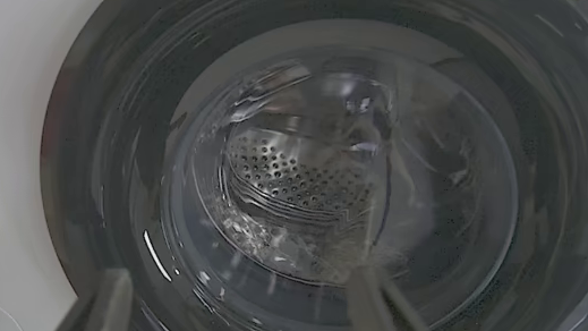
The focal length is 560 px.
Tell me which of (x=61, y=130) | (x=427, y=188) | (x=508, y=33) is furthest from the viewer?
(x=427, y=188)

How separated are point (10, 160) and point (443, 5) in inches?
15.51

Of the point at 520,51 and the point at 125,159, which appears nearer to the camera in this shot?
the point at 520,51

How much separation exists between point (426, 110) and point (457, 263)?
15.2cm

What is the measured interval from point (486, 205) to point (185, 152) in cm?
26.2

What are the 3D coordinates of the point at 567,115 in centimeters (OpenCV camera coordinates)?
(18.9, -3.5, 40.4)

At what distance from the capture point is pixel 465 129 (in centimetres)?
45.2

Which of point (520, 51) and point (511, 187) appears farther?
point (511, 187)

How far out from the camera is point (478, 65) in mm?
405

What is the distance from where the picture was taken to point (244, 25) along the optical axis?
1.340 feet

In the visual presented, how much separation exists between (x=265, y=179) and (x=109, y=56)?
18.7 cm

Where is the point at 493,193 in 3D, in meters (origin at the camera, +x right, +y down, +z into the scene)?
(0.162, 0.023, 0.469)

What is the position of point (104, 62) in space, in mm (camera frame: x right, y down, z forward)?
(-145, -79, 417)

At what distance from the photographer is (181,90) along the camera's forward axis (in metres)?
0.443

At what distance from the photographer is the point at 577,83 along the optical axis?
390 mm

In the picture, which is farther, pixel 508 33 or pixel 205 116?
pixel 205 116

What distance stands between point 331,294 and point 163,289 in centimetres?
17.4

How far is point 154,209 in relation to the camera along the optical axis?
1.636 ft

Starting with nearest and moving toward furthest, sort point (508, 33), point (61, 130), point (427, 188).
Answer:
point (508, 33)
point (61, 130)
point (427, 188)

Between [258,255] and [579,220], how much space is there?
29.0 cm

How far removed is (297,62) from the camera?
17.59 inches

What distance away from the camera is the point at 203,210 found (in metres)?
0.533

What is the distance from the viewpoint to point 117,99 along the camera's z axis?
0.433 m
